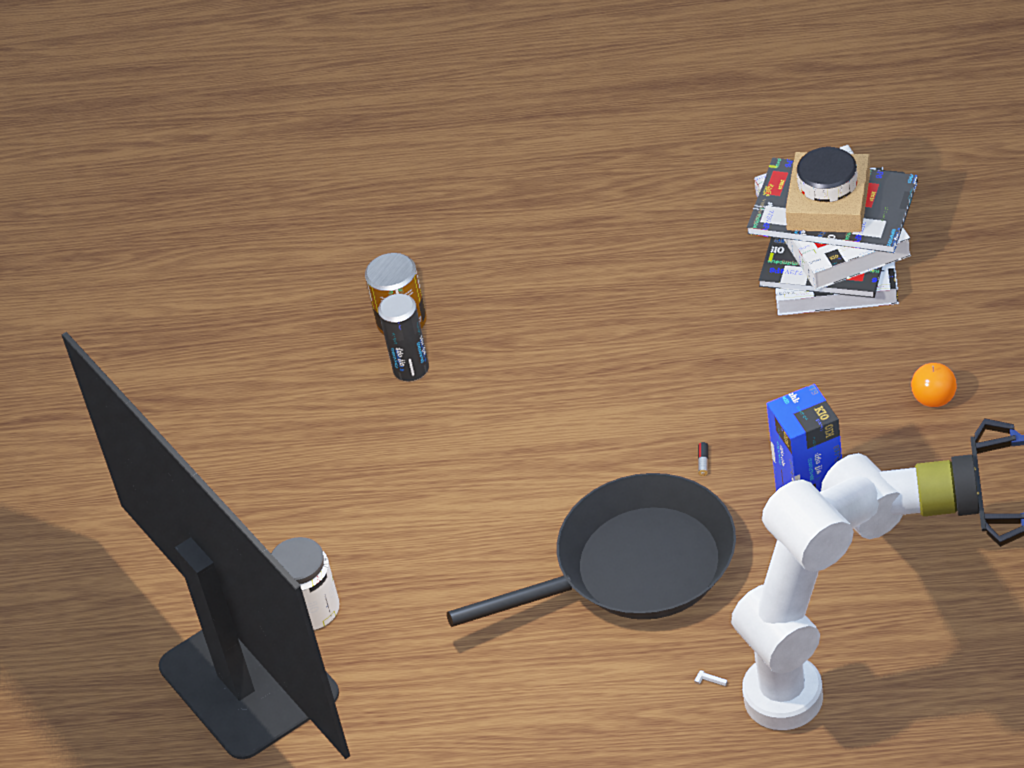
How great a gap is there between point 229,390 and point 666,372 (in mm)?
632

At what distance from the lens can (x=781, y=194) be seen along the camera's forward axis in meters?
4.469

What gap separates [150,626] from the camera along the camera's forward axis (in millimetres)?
4204

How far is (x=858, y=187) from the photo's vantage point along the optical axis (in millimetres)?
4406

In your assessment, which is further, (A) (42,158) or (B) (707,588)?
(A) (42,158)

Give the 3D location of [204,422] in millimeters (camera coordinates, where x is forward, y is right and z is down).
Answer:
(4445, -440, 55)

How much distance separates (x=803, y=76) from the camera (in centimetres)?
476.6

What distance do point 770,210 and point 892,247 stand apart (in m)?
0.191

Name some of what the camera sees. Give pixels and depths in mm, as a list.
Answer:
- pan [633,550]: 4176 mm
- battery [703,458]: 4256 mm

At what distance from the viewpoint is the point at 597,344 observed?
4.445 metres

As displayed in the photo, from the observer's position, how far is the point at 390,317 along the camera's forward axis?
4349 mm

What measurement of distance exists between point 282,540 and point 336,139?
800mm

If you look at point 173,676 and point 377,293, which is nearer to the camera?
point 173,676

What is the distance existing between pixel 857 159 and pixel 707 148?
0.316m

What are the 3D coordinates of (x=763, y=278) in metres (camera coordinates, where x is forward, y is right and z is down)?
(4.429, 0.358, -0.150)

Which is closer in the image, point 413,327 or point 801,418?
point 801,418

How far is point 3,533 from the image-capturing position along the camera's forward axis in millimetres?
4353

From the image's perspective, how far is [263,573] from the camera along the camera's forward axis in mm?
3707
